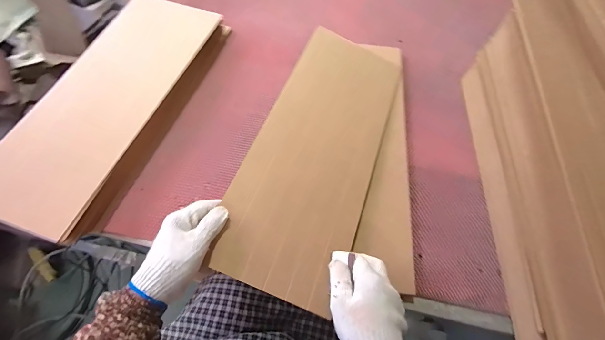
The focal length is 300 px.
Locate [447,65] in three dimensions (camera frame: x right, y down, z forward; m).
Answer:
(0.322, -0.231, 0.671)

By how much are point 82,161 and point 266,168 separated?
374 mm

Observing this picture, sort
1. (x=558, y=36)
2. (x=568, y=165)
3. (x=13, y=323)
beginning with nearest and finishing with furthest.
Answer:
(x=568, y=165), (x=558, y=36), (x=13, y=323)

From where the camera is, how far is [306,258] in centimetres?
42.7

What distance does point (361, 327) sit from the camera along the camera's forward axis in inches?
13.07

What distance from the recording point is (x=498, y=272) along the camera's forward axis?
1.533ft

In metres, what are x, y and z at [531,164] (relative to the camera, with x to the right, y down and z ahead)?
(0.313, -0.008, 0.414)

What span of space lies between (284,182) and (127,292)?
23.8cm

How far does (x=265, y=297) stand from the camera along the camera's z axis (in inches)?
20.68

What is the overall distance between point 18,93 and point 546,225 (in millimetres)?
895

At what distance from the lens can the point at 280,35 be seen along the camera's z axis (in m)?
0.731

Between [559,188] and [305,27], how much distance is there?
617 mm

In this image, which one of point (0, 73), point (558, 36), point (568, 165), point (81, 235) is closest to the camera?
point (568, 165)

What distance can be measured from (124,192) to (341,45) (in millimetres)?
502

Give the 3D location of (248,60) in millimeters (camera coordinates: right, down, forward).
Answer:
(-121, -246, 678)

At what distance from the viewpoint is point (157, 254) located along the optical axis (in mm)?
362

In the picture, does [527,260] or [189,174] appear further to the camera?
[189,174]

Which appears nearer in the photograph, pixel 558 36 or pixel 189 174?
pixel 558 36

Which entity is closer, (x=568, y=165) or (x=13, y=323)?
(x=568, y=165)

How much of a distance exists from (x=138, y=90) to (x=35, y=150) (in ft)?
0.668

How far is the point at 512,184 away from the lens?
46.2 cm

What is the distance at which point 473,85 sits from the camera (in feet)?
2.008

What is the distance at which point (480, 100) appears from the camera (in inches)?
22.96
